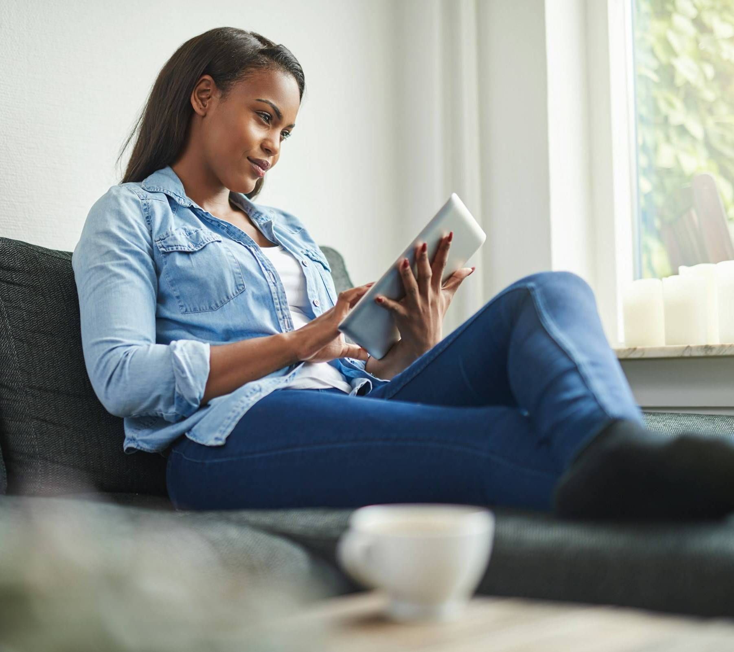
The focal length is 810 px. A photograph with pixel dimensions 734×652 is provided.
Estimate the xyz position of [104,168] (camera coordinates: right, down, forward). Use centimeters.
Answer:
(-56, -33, 171)

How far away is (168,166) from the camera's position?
1.48 meters

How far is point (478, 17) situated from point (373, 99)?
1.23 ft

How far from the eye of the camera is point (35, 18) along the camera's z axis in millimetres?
1593

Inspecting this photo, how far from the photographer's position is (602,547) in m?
0.65

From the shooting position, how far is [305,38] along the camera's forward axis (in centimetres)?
216

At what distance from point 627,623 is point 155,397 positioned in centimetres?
84

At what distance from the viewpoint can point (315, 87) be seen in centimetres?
220

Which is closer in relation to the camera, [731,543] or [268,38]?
[731,543]

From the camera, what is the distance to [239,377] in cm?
118

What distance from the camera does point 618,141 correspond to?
2.23 metres

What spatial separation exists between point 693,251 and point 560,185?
384 millimetres

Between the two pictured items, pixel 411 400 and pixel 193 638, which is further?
pixel 411 400

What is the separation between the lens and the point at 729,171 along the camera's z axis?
6.67 ft

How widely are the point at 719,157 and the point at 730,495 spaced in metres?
1.60

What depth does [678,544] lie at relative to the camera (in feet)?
2.12

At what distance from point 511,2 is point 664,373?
1.10m

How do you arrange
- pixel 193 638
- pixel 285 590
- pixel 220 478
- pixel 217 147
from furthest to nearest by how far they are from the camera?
pixel 217 147 > pixel 220 478 > pixel 285 590 > pixel 193 638

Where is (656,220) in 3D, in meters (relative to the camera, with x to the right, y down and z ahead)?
(0.78, -0.29, 2.18)

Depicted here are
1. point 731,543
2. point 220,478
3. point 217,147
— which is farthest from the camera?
point 217,147

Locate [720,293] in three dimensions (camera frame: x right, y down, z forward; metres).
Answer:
(0.80, -0.07, 1.81)

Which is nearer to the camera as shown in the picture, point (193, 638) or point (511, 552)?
point (193, 638)

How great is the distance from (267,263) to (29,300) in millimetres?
388
